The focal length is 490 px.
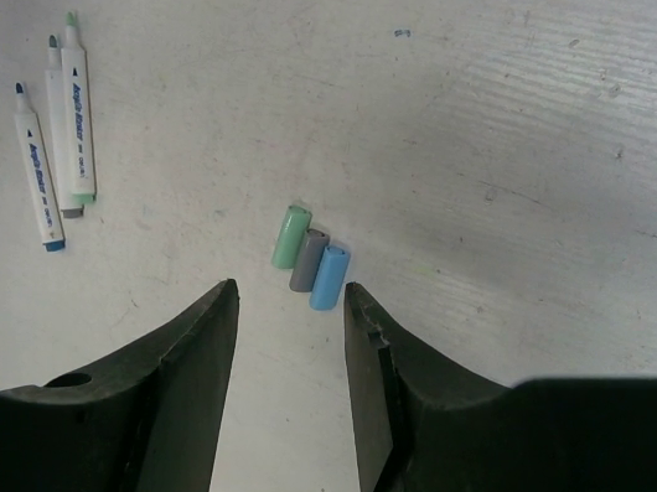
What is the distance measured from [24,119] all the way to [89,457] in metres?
0.323

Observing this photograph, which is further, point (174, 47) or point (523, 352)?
point (174, 47)

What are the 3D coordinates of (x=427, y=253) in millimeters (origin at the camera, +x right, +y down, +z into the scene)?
(44, 3, 218)

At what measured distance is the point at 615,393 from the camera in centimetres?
3.5

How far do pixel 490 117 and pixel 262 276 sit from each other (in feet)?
0.450

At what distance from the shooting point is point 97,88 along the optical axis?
28.3 centimetres

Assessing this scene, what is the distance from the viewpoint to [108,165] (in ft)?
0.960

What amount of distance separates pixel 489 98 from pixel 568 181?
0.044 meters

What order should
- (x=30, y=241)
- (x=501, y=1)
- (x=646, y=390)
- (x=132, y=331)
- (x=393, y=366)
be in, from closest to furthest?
(x=646, y=390) → (x=393, y=366) → (x=501, y=1) → (x=132, y=331) → (x=30, y=241)

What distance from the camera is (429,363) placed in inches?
3.42

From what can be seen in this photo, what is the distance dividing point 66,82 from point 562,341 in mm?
295

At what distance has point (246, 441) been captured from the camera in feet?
0.952

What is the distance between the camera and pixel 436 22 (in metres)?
0.196

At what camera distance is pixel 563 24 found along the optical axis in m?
0.177

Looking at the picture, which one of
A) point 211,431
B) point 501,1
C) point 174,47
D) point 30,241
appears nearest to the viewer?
point 211,431

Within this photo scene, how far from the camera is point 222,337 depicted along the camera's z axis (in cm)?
12.5

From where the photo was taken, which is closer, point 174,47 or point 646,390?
point 646,390

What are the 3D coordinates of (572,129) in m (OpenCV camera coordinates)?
(0.091, -0.044, 0.183)

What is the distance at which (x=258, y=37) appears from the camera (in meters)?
0.231

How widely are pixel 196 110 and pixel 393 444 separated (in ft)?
0.748

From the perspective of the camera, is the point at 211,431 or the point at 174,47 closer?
the point at 211,431

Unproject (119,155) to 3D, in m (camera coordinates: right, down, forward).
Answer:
(-0.126, -0.055, 0.287)
